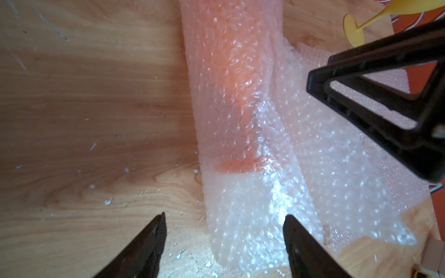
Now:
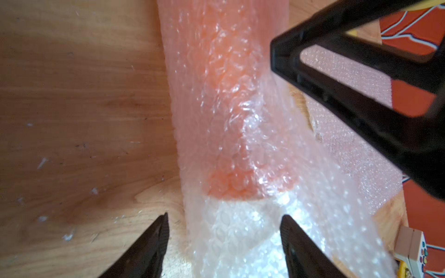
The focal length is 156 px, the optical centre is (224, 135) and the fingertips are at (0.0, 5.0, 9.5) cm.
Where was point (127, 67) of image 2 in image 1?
[152, 77]
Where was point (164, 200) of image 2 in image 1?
[178, 182]
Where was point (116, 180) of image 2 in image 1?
[142, 163]
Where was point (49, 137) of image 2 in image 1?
[98, 128]
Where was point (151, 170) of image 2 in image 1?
[168, 157]
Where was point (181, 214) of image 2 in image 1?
[191, 195]
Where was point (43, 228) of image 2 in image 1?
[92, 194]
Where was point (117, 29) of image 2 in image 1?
[146, 50]
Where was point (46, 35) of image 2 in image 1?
[98, 57]
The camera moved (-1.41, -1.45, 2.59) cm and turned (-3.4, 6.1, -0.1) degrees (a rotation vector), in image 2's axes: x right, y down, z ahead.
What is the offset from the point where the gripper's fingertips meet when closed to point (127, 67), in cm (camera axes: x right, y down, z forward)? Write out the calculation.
In image 1: (152, 77)
Lens distortion: small
Corrected for the turn = (152, 77) rotated by (3.4, -6.1, 0.1) degrees = (129, 62)
Parallax in y = 62 − 67 = -5 px, too small to triangulate
Estimated depth ≈ 12.2 cm
Right of the camera ≈ -7.6 cm
Down from the camera ≈ -5.0 cm
Offset = (right, down, depth) − fingertips = (-7.6, -5.0, 12.2) − (0.0, 5.0, 9.5) = (-7.6, -10.0, 2.7) cm
Between the fingers? no
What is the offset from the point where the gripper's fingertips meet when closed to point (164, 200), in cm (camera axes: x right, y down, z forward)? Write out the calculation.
In image 1: (178, 182)
Lens distortion: small
Corrected for the turn = (178, 182) rotated by (3.4, -6.1, 0.1) degrees = (160, 174)
Parallax in y = 174 − 200 = -26 px
Pixels from centre = 174 − 135 = 39 px
Depth = (focal length × move down − pixels from centre × move ahead) ÷ parallax = (156 × (-1.45) − 39 × 2.59) ÷ (-26) = (-226.2 − 101.01) ÷ (-26) = -327.21 ÷ (-26) = 12.6 cm
Right of the camera ≈ -4.8 cm
Down from the camera ≈ 4.9 cm
Offset = (right, down, depth) − fingertips = (-4.8, 4.9, 12.6) − (0.0, 5.0, 9.5) = (-4.8, -0.1, 3.1) cm
Between the fingers? no
